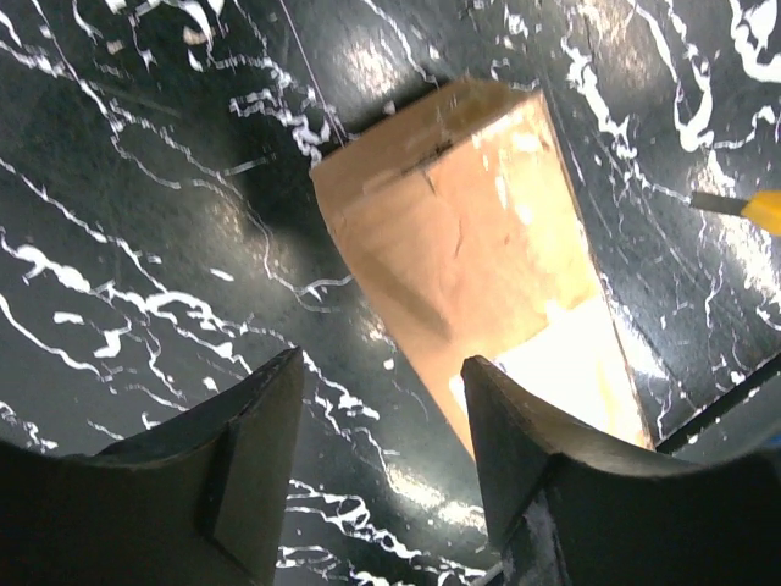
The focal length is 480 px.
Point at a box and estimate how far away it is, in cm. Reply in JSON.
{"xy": [448, 208], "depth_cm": 13.8}
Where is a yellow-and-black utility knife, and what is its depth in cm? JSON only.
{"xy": [760, 210], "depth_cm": 13.5}
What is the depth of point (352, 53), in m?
0.184
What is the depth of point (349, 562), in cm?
31.8
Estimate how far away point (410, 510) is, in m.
0.307
